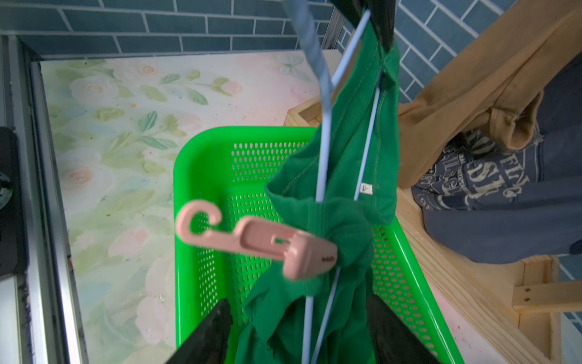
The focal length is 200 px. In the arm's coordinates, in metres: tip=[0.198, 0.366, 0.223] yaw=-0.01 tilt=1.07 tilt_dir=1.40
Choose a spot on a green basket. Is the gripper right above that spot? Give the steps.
Green basket: pixel (227, 163)
Spot straight below the gripper: (249, 322)
Gap right in the picture ≈ -0.059 m
Gap up in the picture ≈ 0.179 m
Picture right, in the arm's axes = (cos(yaw), sin(yaw)) = (cos(-0.01), sin(-0.01)) = (1.000, -0.010)
Picture up, in the arm's axes = (-sin(yaw), cos(yaw)) = (0.010, 1.000)
Move = gap right · picture right + gap up · picture up = -0.059 · (1.000, -0.010) + 0.179 · (0.010, 1.000) = (-0.057, 0.180) m
Target = tip + move = (0.198, 0.366) + (-0.057, 0.180) = (0.141, 0.546) m
Length of the move = √((-0.057)² + 0.180²) = 0.189 m
Lined up (within 0.02 m)? 0.189 ≥ 0.02, so no
